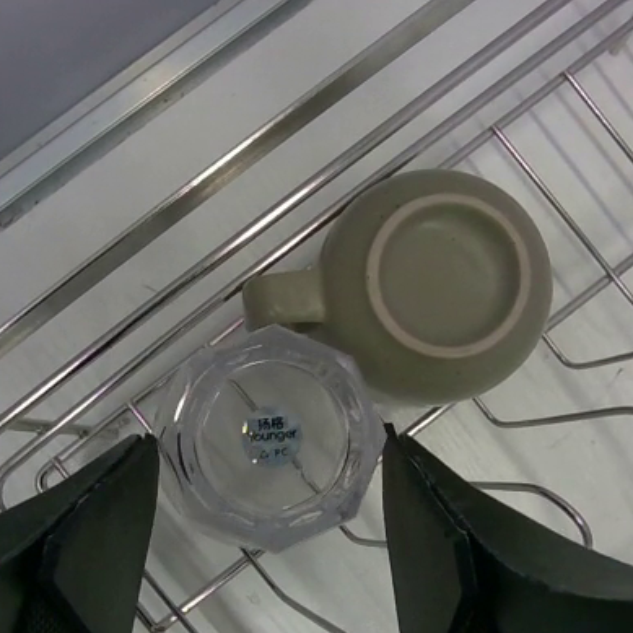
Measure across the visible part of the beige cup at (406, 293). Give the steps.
Actual span ≈ 5.7 cm
Endpoints: (343, 213), (482, 391)
Apparent span = sqrt((482 - 343)^2 + (391 - 213)^2) = 226 px
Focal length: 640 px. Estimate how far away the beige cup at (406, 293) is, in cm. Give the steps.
Distance = focal length * actual span / apparent span = 640 * 5.7 / 226 = 16.1 cm
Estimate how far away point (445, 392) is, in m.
0.160
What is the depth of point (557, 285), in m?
0.233
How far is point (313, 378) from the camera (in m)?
0.143
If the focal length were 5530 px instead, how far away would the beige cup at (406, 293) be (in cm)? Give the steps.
Distance = focal length * actual span / apparent span = 5530 * 5.7 / 226 = 139.5 cm
